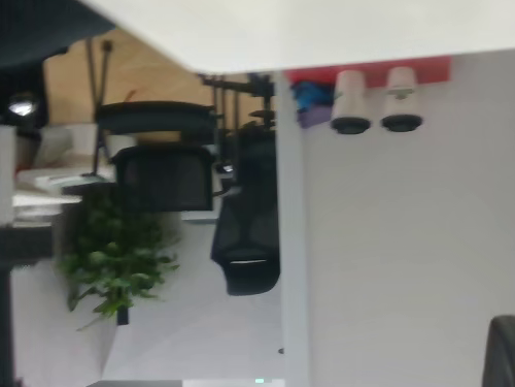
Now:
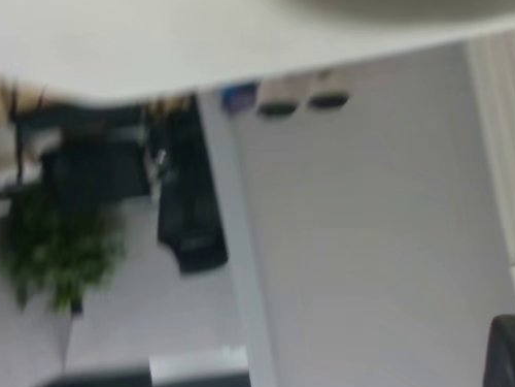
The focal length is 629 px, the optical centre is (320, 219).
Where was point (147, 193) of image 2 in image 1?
[209, 206]
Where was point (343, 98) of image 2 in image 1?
[418, 120]
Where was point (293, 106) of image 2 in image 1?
[367, 123]
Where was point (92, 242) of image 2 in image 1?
[148, 250]
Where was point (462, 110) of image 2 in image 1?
out of view
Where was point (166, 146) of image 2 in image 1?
[235, 160]
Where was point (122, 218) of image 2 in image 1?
[180, 230]
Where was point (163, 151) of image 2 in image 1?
[230, 166]
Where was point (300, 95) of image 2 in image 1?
[375, 113]
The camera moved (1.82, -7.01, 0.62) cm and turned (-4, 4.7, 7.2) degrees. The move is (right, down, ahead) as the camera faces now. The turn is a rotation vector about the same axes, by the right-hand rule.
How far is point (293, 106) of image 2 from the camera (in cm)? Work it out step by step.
In image 1: (367, 123)
Lens distortion: small
With the camera's turn undone = (367, 123) rotated by (4, -4.7, -7.2) degrees = (300, 76)
Shift in y = 76 - 106 = -30 px
Pixels from centre = 76 - 219 = -143 px
Depth = (focal length * move down - pixels from centre * move ahead) / shift = (629 * (-7.01) - (-143) * 0.62) / (-30) = (-4409.29 - (-88.66)) / (-30) = -4320.63 / (-30) = 144.0 cm
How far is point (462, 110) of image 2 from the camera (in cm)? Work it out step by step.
In image 1: out of view, so can't triangulate
Estimated depth ≈ 149.2 cm
